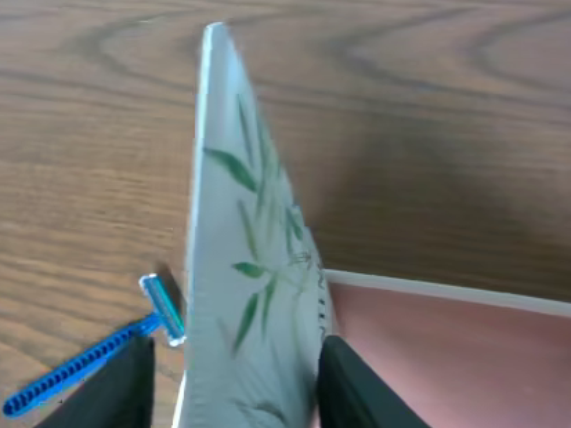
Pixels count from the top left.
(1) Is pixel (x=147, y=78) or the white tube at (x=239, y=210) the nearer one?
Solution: white tube at (x=239, y=210)
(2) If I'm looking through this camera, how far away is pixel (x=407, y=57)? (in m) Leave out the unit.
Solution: 0.322
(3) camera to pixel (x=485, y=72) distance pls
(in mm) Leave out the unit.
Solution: 313
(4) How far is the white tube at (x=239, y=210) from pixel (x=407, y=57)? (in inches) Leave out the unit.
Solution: 11.1
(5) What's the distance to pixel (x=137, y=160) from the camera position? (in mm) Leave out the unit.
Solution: 303
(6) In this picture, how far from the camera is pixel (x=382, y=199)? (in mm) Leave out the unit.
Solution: 283
